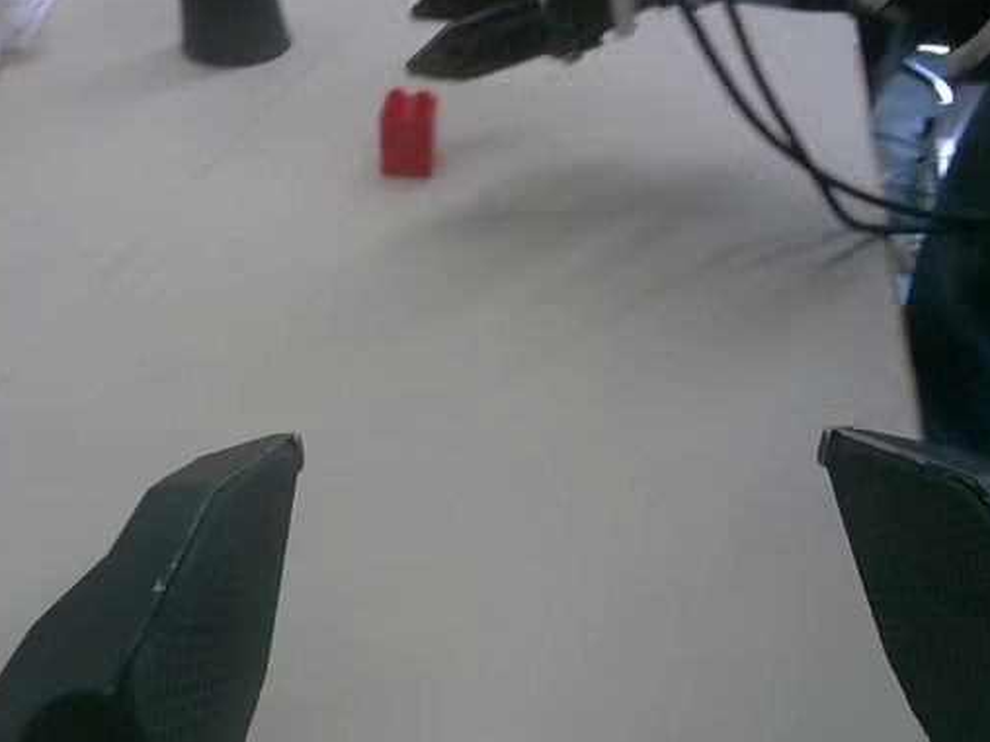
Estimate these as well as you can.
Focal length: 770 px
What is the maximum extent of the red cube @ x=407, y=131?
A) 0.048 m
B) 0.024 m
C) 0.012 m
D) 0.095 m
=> A
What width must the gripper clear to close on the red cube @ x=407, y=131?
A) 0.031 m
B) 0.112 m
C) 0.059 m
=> A
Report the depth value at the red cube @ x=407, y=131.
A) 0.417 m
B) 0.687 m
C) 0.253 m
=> A
